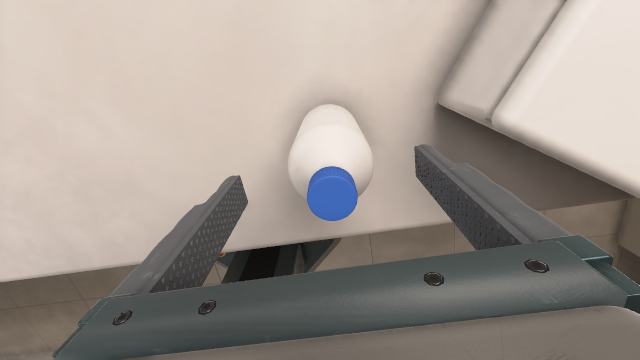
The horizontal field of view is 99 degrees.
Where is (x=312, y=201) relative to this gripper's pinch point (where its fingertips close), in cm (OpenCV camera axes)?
(-1.1, 1.8, -2.3)

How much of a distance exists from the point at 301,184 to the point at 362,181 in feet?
0.165

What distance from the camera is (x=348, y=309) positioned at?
64 millimetres

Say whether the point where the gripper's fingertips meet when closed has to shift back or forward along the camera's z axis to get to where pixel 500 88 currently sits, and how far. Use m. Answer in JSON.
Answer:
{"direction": "forward", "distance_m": 0.026}

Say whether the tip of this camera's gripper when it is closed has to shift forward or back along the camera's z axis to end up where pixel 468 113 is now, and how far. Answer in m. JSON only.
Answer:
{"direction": "forward", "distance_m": 0.069}

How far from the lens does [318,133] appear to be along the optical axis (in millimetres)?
223

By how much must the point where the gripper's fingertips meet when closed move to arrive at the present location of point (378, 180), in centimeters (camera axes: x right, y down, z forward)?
(7.7, 0.4, 18.6)

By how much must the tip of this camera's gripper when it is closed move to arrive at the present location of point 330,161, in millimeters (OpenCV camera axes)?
(2, -11, 0)

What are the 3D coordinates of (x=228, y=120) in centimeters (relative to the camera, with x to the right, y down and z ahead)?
(-12.0, -7.8, 36.6)

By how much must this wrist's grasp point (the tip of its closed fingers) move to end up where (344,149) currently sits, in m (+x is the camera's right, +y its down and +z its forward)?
(0.013, -0.020, 0.007)

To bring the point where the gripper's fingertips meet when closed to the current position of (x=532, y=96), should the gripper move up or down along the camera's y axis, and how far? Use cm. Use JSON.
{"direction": "up", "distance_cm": 5.9}

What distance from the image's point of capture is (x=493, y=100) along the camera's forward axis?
0.778 ft

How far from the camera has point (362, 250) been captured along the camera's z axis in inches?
54.15

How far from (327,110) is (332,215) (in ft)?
0.489

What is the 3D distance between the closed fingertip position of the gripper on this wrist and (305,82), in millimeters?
183

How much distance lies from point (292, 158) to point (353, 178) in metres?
0.054

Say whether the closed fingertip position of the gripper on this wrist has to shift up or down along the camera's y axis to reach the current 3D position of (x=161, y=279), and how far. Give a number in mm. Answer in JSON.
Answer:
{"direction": "down", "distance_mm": 42}

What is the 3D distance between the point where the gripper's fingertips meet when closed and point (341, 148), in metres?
0.025

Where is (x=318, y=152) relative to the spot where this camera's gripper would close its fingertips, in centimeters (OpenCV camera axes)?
(-0.7, -1.8, 0.6)

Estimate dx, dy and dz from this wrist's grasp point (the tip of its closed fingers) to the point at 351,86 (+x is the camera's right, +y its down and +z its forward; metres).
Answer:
(0.034, -0.113, 0.139)
